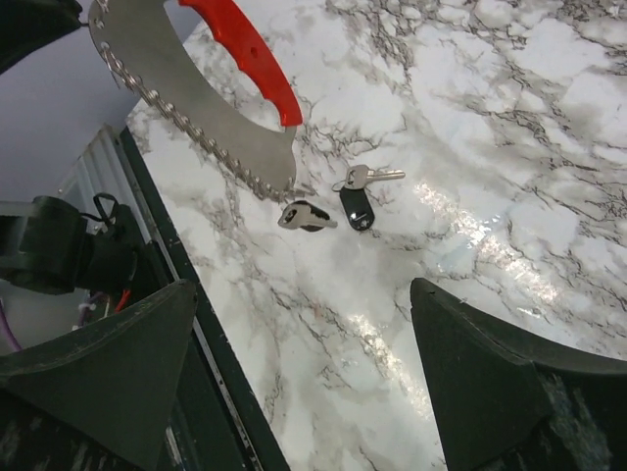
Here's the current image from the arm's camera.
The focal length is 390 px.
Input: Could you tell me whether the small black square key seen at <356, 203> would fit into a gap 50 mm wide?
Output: yes
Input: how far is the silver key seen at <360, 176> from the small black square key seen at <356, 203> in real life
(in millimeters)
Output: 26 mm
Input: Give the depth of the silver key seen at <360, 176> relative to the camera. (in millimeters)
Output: 335 mm
